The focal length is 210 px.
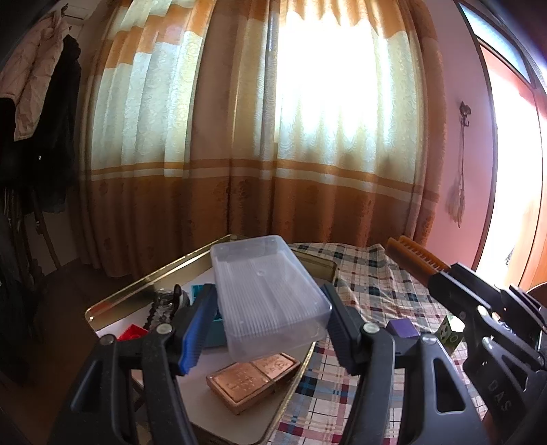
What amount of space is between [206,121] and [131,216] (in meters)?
0.66

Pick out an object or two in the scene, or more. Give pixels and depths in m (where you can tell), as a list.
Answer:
- red block [132, 332]: 0.157 m
- copper-coloured flat case [253, 380]: 0.135 m
- clear plastic box [267, 294]
- green die [451, 330]
- comb [415, 258]: 0.126 m
- purple cube [402, 329]: 0.206 m

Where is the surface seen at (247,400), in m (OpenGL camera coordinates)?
(-0.014, -0.119, -0.115)

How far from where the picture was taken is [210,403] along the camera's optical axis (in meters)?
0.12

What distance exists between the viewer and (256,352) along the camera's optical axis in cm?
8.7

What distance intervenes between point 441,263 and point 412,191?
629 mm

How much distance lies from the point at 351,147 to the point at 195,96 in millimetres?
585

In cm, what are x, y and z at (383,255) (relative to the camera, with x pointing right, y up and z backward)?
(26.2, -4.8, -41.8)

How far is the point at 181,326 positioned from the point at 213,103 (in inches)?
29.24

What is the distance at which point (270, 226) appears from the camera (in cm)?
77.9

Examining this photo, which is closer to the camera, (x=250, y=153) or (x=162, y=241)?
(x=250, y=153)

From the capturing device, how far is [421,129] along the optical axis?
1.641ft

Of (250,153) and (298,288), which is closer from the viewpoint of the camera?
(298,288)

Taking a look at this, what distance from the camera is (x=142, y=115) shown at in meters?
0.74

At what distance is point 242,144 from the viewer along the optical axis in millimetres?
719

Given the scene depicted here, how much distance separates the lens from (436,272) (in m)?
0.10

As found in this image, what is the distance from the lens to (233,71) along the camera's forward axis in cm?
59.2
